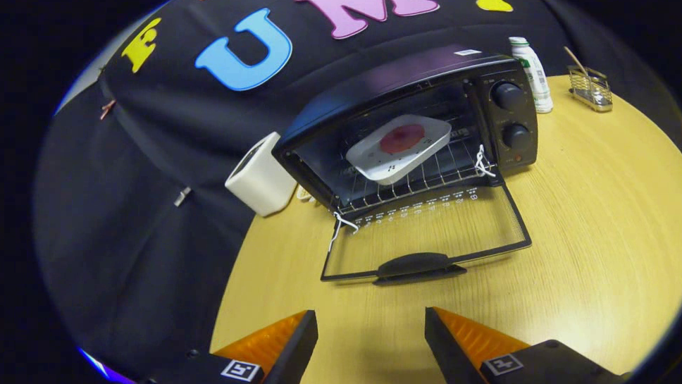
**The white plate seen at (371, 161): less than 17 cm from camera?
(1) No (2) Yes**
(1) No

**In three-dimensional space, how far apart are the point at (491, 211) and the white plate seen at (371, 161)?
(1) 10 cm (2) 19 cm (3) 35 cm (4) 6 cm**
(2) 19 cm

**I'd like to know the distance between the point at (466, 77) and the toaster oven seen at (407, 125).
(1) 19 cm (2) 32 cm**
(1) 19 cm

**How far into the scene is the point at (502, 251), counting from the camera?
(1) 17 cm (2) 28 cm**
(1) 17 cm

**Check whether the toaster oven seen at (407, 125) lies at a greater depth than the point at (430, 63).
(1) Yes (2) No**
(1) Yes

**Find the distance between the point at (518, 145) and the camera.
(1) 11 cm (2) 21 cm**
(2) 21 cm

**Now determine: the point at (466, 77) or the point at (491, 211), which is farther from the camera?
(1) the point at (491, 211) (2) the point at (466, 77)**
(1) the point at (491, 211)

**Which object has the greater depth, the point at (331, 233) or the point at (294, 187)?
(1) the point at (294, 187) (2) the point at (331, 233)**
(1) the point at (294, 187)

